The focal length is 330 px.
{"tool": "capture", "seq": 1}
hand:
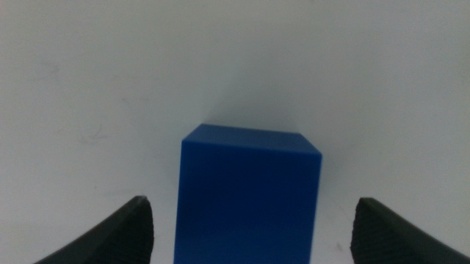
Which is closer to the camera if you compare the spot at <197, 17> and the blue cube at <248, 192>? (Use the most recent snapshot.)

blue cube at <248, 192>

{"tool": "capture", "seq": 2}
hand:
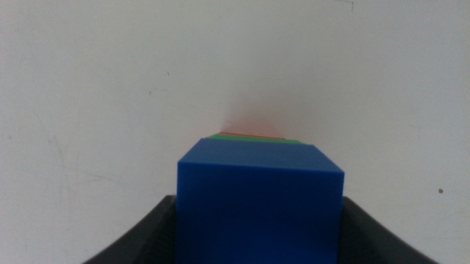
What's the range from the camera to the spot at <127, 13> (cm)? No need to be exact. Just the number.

23

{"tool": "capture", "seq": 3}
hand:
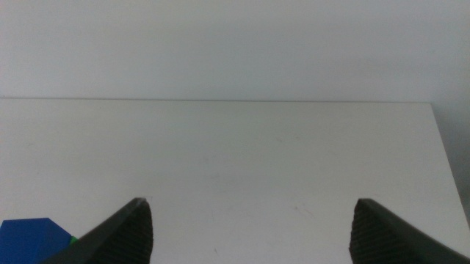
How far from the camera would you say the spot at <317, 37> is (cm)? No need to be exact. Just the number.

53

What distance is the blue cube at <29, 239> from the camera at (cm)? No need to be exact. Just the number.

34

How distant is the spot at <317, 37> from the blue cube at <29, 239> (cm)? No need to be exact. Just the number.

47

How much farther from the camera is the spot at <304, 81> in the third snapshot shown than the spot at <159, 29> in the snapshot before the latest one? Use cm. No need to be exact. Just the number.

38

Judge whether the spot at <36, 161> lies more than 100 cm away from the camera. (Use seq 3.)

no

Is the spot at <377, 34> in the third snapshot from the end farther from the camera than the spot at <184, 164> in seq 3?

no

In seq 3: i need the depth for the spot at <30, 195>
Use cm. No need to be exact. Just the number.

55

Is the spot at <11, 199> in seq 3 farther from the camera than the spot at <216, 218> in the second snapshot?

yes

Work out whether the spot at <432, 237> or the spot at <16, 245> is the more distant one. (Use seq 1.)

spot at <16, 245>

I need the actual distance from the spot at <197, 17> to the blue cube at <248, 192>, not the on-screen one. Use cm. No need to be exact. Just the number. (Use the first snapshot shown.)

9

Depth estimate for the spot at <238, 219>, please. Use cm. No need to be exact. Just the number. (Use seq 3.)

50

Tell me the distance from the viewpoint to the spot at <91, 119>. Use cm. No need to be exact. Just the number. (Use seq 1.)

18

